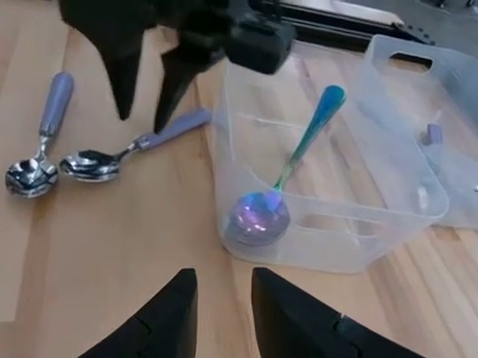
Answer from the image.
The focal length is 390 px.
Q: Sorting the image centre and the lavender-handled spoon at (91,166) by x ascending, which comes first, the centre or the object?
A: The object
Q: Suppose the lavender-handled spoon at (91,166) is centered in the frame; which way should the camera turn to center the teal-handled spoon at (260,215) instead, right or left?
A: Right
